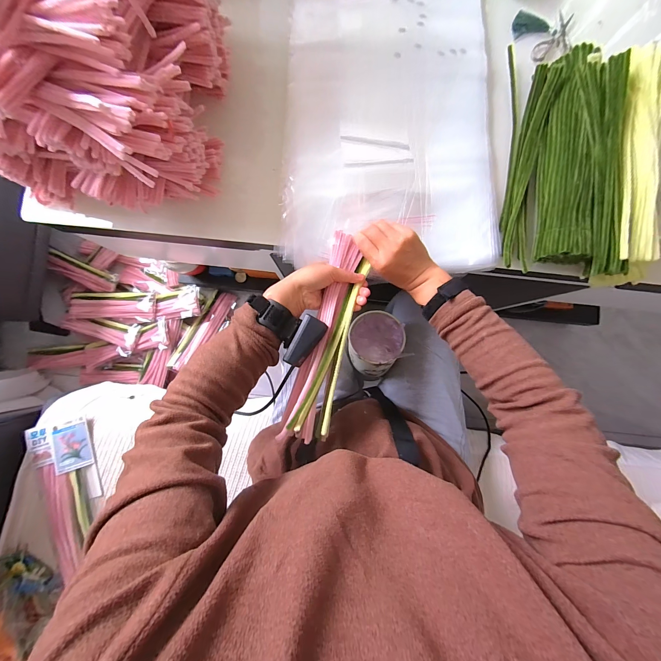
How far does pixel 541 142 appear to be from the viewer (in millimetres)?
424

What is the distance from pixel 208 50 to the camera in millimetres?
364

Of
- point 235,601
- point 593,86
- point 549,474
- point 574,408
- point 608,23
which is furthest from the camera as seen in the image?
point 608,23

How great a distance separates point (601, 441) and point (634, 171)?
0.388 m

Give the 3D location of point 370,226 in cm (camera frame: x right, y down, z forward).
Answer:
(5.3, -13.7, 36.7)

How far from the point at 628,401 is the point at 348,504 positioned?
1319 millimetres

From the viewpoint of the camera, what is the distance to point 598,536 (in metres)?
0.208

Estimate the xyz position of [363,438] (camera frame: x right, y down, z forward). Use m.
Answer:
(0.047, 0.156, 0.401)

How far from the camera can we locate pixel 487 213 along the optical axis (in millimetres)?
423

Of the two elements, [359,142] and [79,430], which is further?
[79,430]

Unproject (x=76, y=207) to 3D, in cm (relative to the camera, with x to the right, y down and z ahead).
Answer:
(-40.9, -19.8, 44.8)

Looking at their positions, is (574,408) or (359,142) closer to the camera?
(574,408)

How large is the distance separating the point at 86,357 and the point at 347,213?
1018 mm

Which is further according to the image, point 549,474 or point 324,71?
point 324,71

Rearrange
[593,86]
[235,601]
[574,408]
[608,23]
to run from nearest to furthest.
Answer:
[235,601], [574,408], [593,86], [608,23]

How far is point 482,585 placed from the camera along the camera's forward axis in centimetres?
20.3

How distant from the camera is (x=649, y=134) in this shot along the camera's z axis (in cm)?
39.1

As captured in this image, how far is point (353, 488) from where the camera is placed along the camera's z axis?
0.874 ft

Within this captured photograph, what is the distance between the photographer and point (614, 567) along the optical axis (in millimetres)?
193

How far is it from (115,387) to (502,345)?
0.831 metres

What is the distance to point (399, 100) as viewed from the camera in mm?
443

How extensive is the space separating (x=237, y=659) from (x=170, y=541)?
8.2 cm

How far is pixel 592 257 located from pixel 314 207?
15.92 inches
